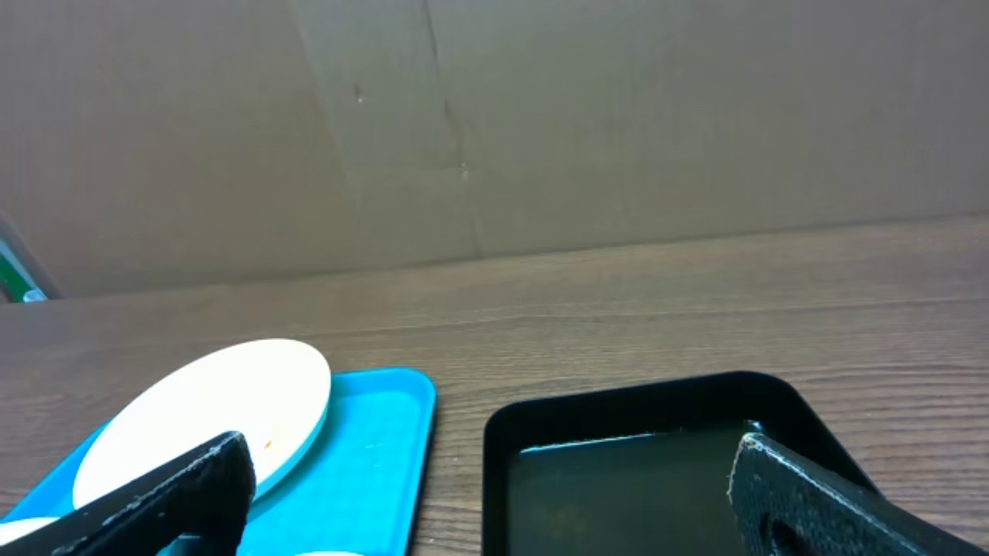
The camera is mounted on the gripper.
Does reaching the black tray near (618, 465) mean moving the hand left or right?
right
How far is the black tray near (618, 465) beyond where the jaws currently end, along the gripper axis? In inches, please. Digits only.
6.4
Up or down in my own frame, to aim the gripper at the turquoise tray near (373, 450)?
down
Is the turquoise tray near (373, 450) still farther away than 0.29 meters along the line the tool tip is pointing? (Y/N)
N.
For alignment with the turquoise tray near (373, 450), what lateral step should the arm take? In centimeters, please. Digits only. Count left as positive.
8.7
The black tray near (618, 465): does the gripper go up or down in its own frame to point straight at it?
down
